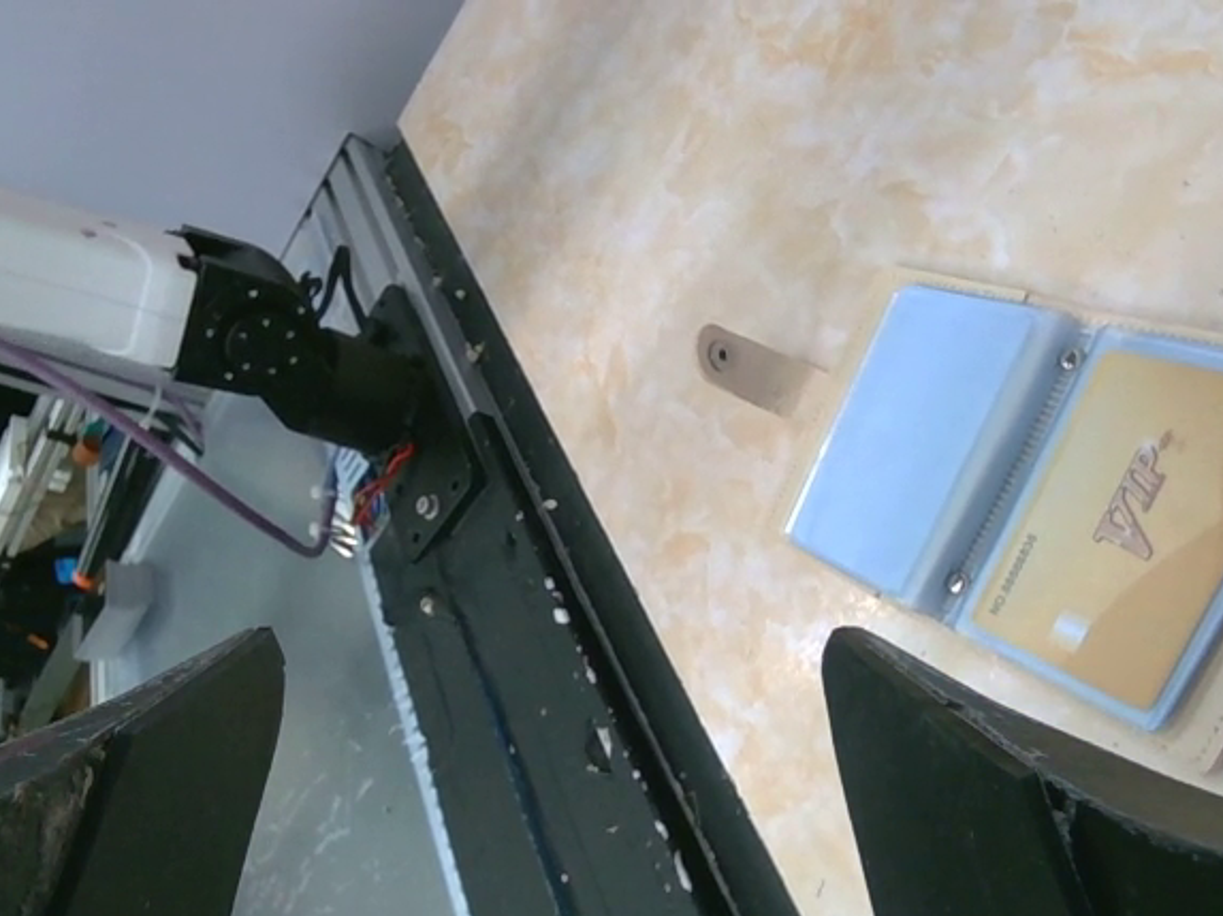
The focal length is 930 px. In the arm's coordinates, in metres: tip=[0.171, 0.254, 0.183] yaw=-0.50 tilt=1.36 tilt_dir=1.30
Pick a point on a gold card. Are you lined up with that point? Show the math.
Gold card: pixel (1177, 443)
Spot straight below the gripper: (1004, 750)
Error right in the picture: about 0.062 m
Error up in the picture: about 0.069 m
Picture right, in the arm's axes = (cos(yaw), sin(yaw)) = (cos(-0.50), sin(-0.50)) = (0.878, -0.479)
Picture up, in the arm's axes = (-sin(yaw), cos(yaw)) = (0.479, 0.878)
Move = error right * picture right + error up * picture up = 0.062 * (0.878, -0.479) + 0.069 * (0.479, 0.878) = (0.087, 0.031) m
Target = tip + move = (0.171, 0.254) + (0.087, 0.031) = (0.258, 0.285) m
Length of the move = sqrt(0.087^2 + 0.031^2) = 0.092 m
Lined up (within 0.02 m)? 0.092 >= 0.02, so no
